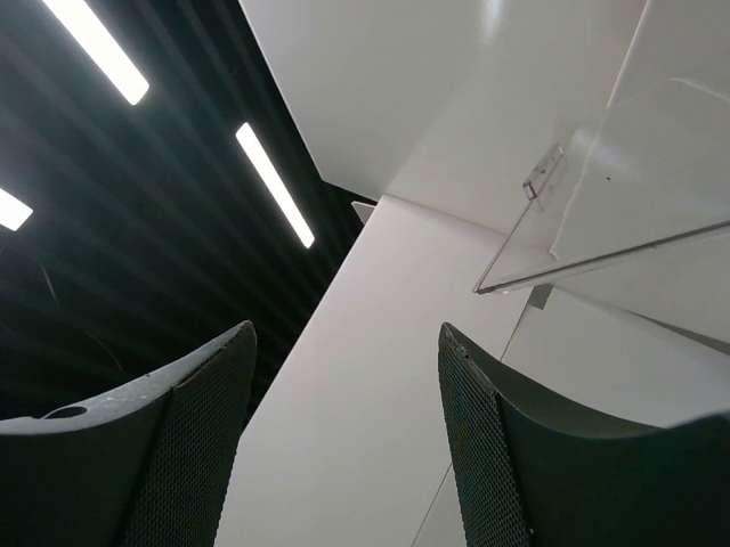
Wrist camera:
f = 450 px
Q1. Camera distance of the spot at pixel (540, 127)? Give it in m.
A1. About 0.711 m.

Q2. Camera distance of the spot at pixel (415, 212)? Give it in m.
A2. About 1.169 m.

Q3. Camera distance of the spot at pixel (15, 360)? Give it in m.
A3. About 1.627 m.

